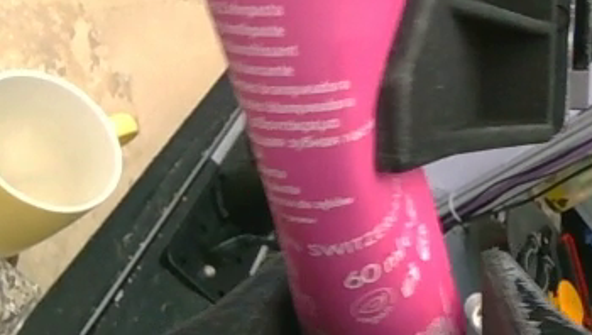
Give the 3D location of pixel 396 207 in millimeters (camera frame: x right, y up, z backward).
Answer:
(14, -5, -97)

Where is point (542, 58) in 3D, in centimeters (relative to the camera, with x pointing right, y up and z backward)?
(5.3, 2.3, -14.9)

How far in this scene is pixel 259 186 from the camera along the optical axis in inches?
25.13

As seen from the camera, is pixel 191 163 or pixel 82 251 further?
pixel 191 163

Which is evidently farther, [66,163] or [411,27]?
[66,163]

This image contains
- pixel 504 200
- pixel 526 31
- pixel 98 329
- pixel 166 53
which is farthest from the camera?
pixel 504 200

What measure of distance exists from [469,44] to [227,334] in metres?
0.07

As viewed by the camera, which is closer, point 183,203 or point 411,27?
point 411,27

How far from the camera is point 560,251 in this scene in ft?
3.21

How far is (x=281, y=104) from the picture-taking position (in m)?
0.08

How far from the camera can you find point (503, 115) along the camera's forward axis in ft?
0.49

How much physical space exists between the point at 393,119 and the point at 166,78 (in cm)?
62.3

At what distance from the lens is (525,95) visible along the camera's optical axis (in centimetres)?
15.1

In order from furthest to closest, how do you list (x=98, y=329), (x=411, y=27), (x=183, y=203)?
(x=183, y=203)
(x=98, y=329)
(x=411, y=27)

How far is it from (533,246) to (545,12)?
2.746ft

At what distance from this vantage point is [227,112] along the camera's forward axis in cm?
74.0

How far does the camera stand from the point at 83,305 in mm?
528

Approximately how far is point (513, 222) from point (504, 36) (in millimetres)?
828

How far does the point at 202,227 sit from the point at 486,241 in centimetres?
45.8

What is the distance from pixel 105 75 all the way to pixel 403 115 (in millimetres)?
584

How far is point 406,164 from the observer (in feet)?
0.30

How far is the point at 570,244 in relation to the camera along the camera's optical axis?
100.3 cm

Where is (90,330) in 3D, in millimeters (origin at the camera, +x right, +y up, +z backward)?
(-132, -108, -522)
